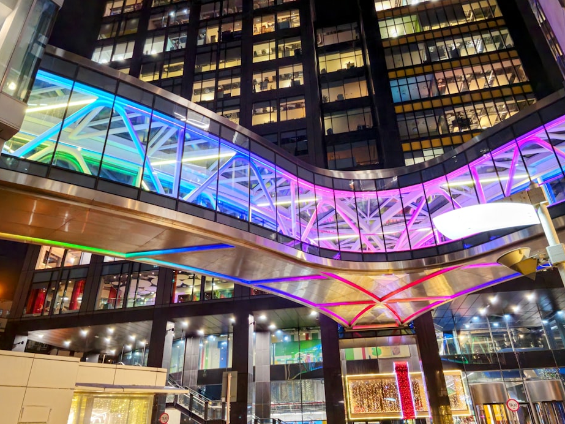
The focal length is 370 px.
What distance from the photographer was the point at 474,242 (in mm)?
19242

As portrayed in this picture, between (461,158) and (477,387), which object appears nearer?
(461,158)

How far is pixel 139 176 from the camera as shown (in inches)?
577

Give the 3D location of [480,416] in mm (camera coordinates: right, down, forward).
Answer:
(15792, 16294, 29636)

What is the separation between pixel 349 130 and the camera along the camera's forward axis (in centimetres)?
4226

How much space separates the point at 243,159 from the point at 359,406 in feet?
72.4

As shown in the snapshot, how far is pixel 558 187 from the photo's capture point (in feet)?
75.4

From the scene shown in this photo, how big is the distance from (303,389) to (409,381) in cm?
913

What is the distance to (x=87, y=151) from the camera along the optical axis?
1790 centimetres

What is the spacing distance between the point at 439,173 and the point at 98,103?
727 inches

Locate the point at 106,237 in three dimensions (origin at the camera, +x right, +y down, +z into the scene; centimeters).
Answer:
(-704, 101, 1506)

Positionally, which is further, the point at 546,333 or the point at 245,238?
the point at 546,333

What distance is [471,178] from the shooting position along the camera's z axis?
21.2 metres

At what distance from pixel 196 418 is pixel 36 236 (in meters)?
19.9

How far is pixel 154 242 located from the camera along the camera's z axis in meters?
15.6

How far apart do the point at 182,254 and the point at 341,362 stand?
20.5 m

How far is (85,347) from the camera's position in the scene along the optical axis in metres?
45.7

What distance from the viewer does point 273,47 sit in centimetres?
4577

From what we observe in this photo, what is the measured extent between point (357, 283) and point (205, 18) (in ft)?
147

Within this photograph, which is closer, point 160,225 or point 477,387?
point 160,225

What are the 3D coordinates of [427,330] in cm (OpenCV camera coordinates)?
(1168, 953, 2991)

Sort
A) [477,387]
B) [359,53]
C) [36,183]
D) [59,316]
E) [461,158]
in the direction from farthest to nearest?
[359,53]
[59,316]
[477,387]
[461,158]
[36,183]

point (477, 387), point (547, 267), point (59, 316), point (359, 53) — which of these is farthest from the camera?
point (359, 53)
